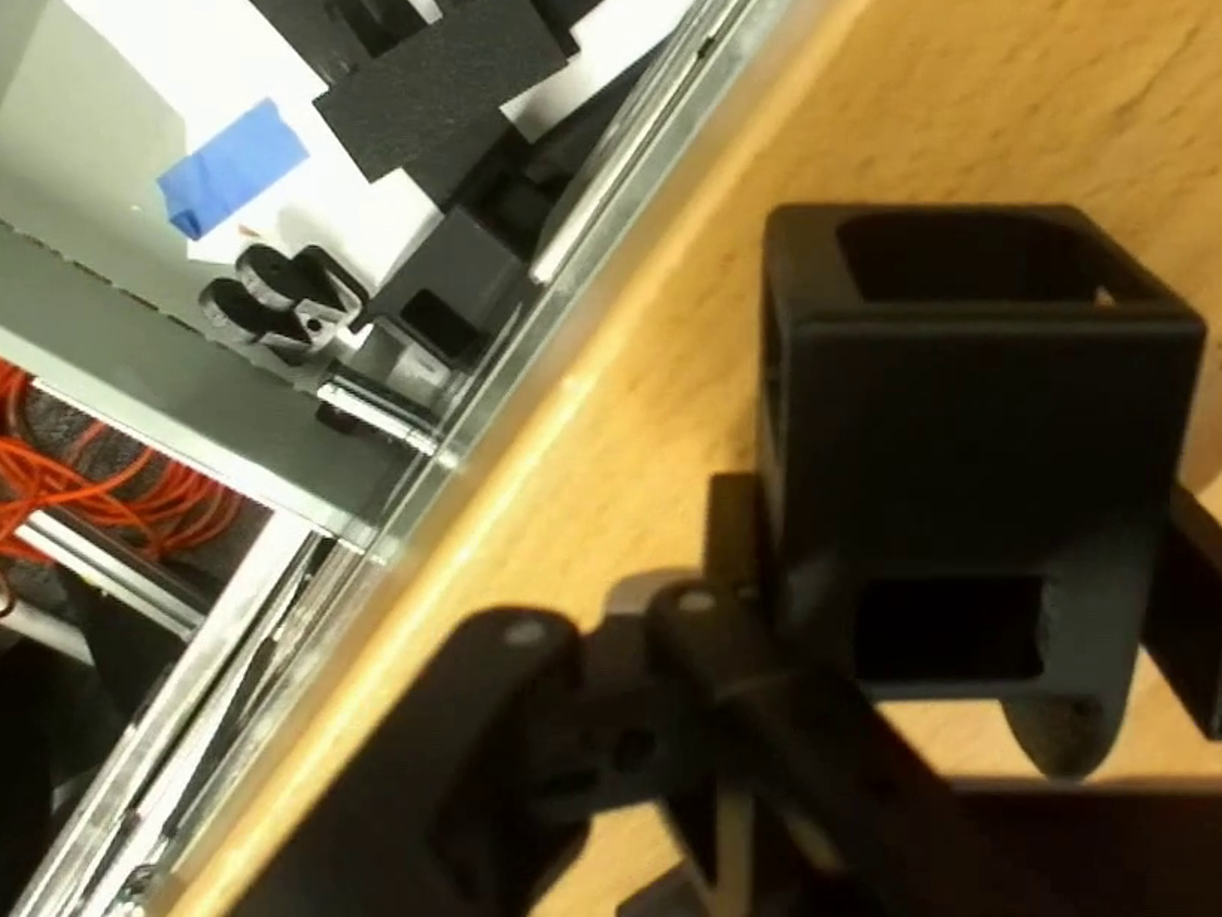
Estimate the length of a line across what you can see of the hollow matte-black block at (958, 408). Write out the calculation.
Real span ≈ 6.4 cm
Endpoints: (895, 698), (1003, 206)
Span in the image = √((1003 - 895)² + (698 - 206)²) = 504 px
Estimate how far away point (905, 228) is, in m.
0.141
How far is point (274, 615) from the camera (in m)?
0.475
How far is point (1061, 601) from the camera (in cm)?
12.9
